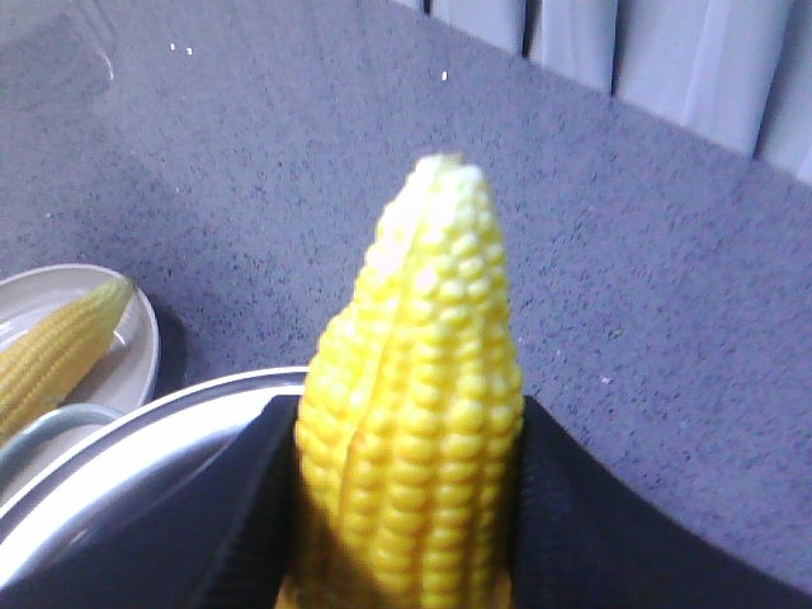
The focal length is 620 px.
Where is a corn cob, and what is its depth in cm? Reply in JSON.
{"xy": [410, 421], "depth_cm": 9.0}
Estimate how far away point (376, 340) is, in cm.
9.3
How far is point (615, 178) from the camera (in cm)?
43.7
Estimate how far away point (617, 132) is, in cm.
46.5
